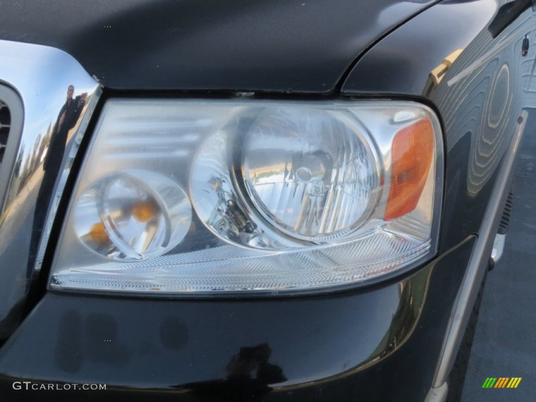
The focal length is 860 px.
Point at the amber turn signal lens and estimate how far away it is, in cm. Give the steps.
Location: (410, 168)
Edge pixels: (397, 217), (422, 119)
Span in pixels = √((422 - 397)² + (217 - 119)²) = 101 px
True span ≈ 12.1 cm
Depth = focal length × true span / span in pixels = 860 × 12.1 / 101 = 103.0 cm
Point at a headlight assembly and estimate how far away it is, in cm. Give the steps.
Location: (250, 196)
Edge pixels: (68, 215), (441, 177)
Span in pixels = √((441 - 68)² + (215 - 177)²) = 375 px
True span ≈ 44.8 cm
Depth = focal length × true span / span in pixels = 860 × 44.8 / 375 = 102.7 cm
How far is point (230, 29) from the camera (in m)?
1.035
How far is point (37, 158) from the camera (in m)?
0.985
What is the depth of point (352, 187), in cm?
102.5
